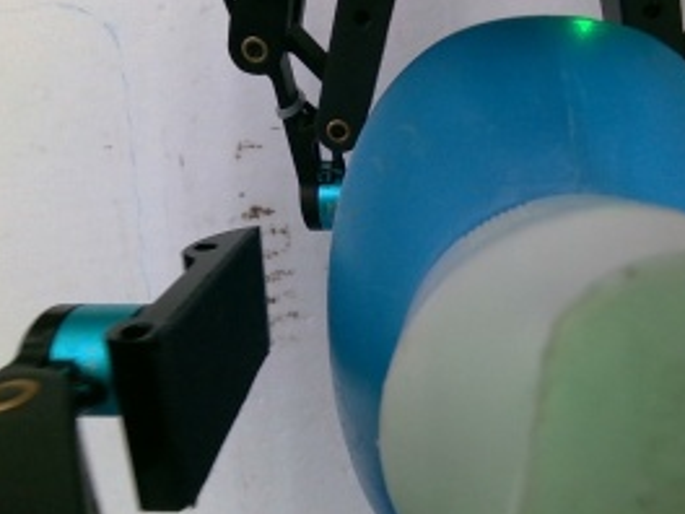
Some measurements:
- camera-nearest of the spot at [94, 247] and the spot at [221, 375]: the spot at [221, 375]
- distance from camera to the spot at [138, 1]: 0.301 metres
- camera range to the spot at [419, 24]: 0.277 metres
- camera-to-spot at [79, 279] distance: 0.313 metres
